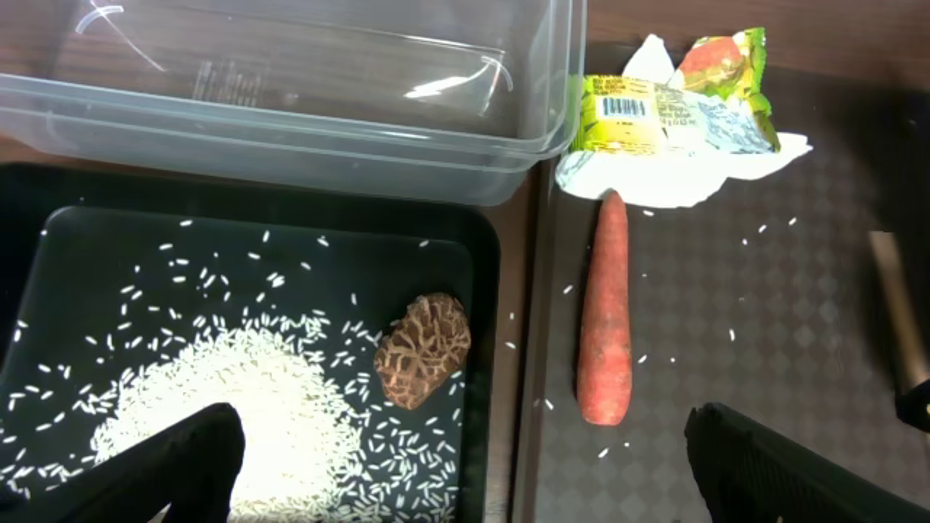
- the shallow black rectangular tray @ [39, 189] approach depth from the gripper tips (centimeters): 17.3
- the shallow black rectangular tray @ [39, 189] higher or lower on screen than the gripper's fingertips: higher
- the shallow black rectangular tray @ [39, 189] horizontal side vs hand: left
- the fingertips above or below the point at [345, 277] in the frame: below
